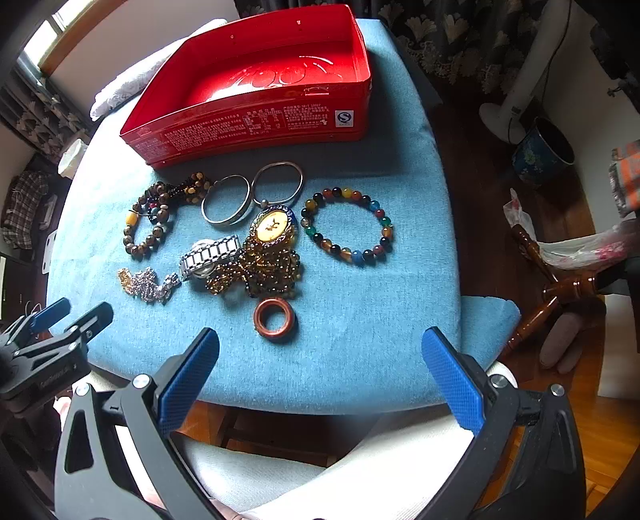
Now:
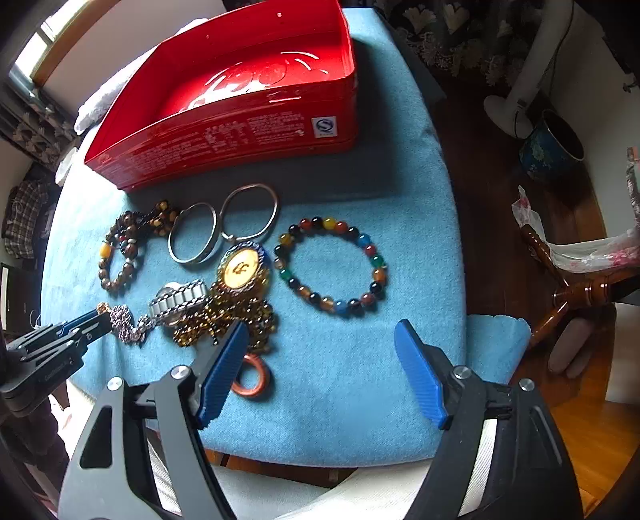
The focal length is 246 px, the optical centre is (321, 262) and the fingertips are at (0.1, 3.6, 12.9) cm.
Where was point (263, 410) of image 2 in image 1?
[286, 352]
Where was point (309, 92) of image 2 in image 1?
[335, 90]
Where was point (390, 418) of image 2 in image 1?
[400, 356]
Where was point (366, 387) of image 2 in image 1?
[379, 325]
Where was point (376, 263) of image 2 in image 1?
[385, 223]
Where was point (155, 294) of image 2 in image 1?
[188, 250]
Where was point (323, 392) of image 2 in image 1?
[341, 331]
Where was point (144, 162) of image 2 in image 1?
[181, 138]
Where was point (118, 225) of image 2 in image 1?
[148, 194]
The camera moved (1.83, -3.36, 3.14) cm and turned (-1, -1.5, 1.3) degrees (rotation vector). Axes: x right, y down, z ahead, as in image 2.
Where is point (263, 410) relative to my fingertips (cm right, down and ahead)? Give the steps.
Match in image 1: (286, 352)
Lens distortion: too large to triangulate
Estimated depth: about 13.3 cm
Right of the camera: about -3.7 cm
Down from the camera: about 9.4 cm
Offset = (right, down, depth) - fingertips = (-3.7, 9.4, 13.3) - (0.1, 3.6, 12.9) = (-3.8, 5.8, 0.4) cm
Would the fingertips close on that exact spot? no
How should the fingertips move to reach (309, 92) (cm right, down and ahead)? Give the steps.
Match in image 1: (335, 90)
Lens distortion: too large to triangulate
Estimated depth: about 11.2 cm
Right of the camera: about -0.6 cm
Down from the camera: about -9.4 cm
Offset = (right, down, depth) - fingertips = (-0.6, -9.4, 11.2) - (0.1, 3.6, 12.9) = (-0.7, -13.0, -1.7) cm
Would the fingertips close on that exact spot? no
